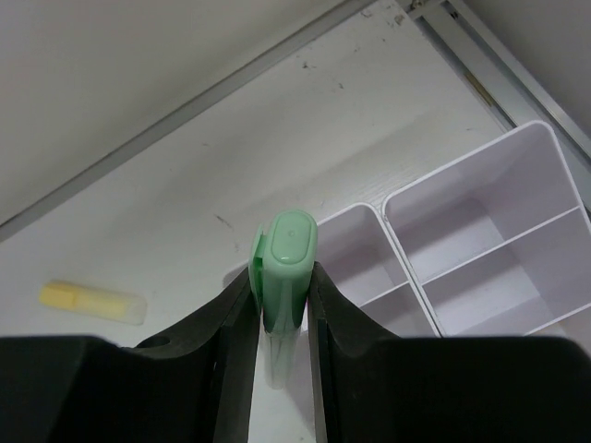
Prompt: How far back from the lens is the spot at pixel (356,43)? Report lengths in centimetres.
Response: 36.4 cm.

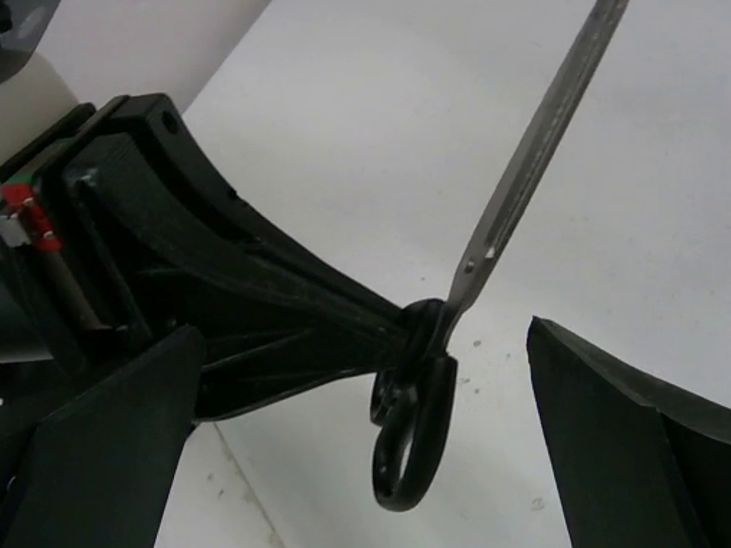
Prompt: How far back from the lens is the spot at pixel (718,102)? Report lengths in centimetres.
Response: 35.2 cm.

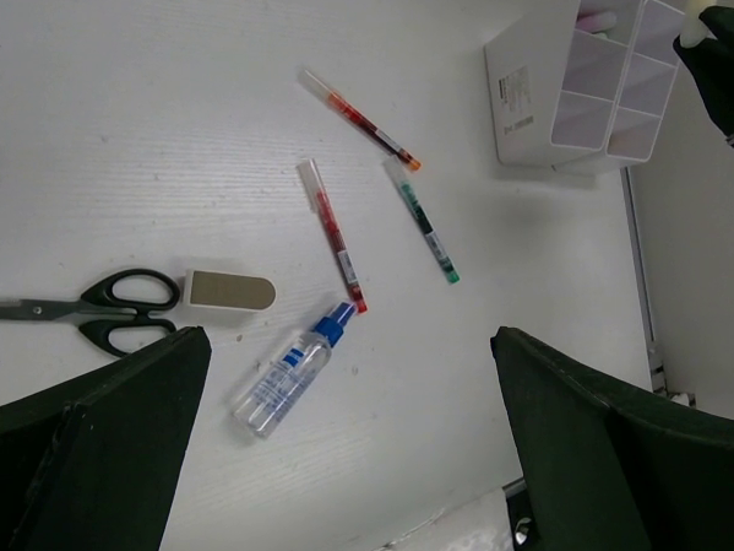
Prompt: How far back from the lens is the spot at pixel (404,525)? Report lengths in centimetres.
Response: 43.6 cm.

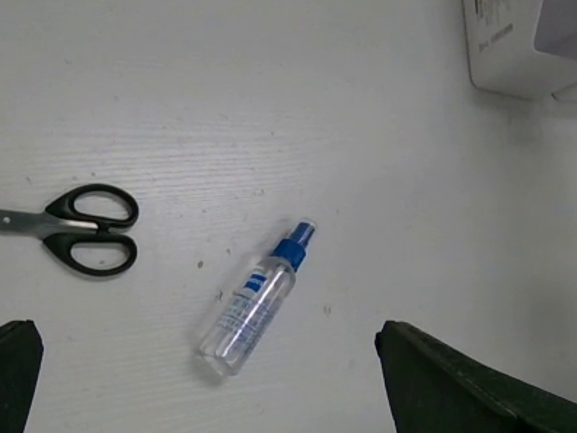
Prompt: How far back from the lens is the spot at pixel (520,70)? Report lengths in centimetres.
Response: 55.9 cm.

